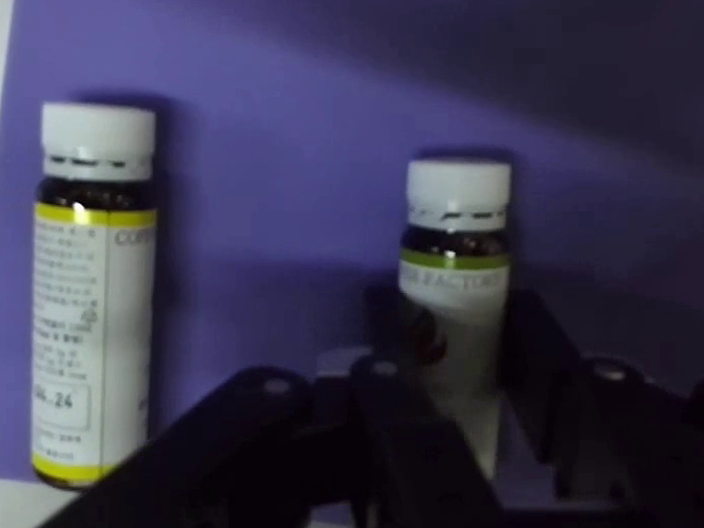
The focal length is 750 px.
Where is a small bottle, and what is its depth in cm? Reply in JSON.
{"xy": [92, 312], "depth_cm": 14.8}
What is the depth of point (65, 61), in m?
0.159
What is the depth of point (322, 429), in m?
0.119
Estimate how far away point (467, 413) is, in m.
0.162
